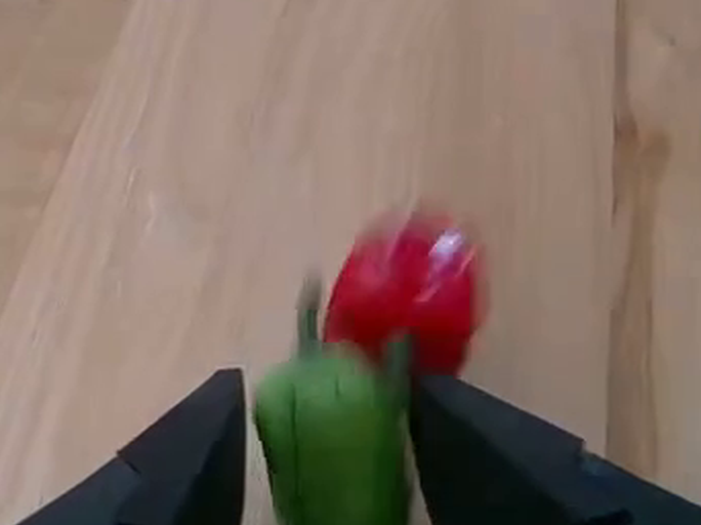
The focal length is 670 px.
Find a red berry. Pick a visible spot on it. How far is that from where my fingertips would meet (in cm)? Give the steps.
Where the fingertips would meet: pixel (323, 408), depth ~ 11.0 cm
Red berry: pixel (404, 290), depth ~ 11.3 cm
Ahead = object depth - fingertip depth = 11.3 - 11.0 = 0.3 cm
Right of the fingertips ~ 1.4 cm
Down from the fingertips ~ -1.9 cm
Straight-line distance = sqrt(ahead**2 + right**2 + down**2) = sqrt(0.3**2 + 1.4**2 + (-1.9)**2) = 2.4 cm
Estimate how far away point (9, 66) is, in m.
0.192
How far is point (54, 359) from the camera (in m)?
0.152
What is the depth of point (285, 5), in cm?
19.6
